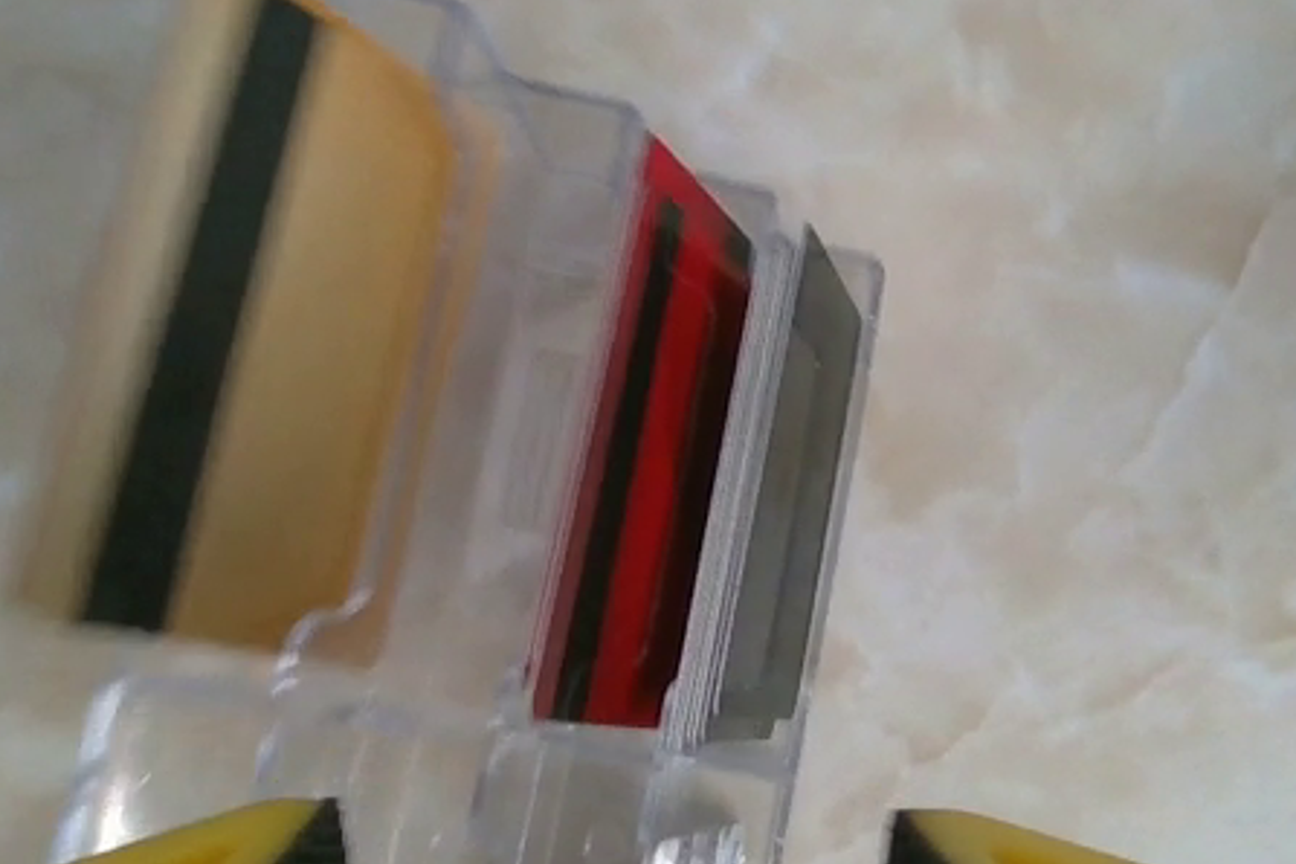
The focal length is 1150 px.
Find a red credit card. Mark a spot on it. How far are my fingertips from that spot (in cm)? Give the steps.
Where the fingertips would meet: pixel (616, 860), depth ≈ 9.4 cm
Red credit card: pixel (656, 436), depth ≈ 18.7 cm
Ahead = object depth − fingertip depth = 18.7 − 9.4 = 9.3 cm
Right of the fingertips ≈ 0.7 cm
Down from the fingertips ≈ -3.6 cm
Distance = √(ahead² + right² + down²) = √(9.3² + 0.7² + (-3.6)²) = 10.0 cm
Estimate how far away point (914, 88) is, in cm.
25.7
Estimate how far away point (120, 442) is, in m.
0.14
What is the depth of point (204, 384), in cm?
14.4
